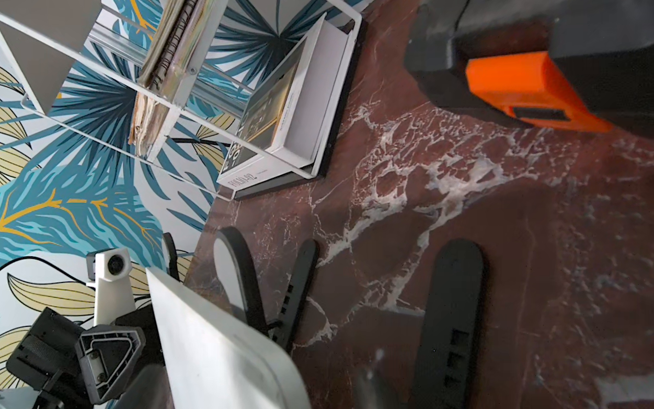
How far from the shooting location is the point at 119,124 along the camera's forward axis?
74.4cm

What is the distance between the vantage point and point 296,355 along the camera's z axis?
0.317 m

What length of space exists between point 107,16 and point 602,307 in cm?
88.0

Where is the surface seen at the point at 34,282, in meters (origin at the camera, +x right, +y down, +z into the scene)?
(-0.604, 0.153, 0.633)

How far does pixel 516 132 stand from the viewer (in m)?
0.226

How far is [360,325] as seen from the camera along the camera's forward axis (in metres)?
0.269

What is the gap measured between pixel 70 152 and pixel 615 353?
2.842 feet

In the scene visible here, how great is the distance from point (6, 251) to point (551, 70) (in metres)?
0.875

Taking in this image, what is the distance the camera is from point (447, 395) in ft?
0.639

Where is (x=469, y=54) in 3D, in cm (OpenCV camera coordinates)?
(6.3, -6.5, 17.5)

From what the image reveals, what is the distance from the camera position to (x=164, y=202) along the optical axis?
0.793m

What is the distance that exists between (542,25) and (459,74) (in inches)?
1.67

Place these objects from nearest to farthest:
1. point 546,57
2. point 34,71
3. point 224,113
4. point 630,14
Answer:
1. point 630,14
2. point 546,57
3. point 34,71
4. point 224,113

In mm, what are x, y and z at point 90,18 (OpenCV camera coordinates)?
(-374, -276, 483)

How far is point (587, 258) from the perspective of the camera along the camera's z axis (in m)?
0.177

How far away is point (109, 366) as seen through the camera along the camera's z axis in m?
0.313

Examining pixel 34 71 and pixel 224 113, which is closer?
pixel 34 71

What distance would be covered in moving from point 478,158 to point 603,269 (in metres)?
0.089

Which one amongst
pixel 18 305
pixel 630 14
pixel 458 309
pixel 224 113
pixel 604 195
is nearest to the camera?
pixel 630 14

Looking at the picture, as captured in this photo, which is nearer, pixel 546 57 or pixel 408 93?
pixel 546 57

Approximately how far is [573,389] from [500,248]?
2.52 inches

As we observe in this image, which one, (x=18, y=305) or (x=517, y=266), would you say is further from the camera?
(x=18, y=305)

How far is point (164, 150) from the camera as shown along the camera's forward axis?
2.622 ft
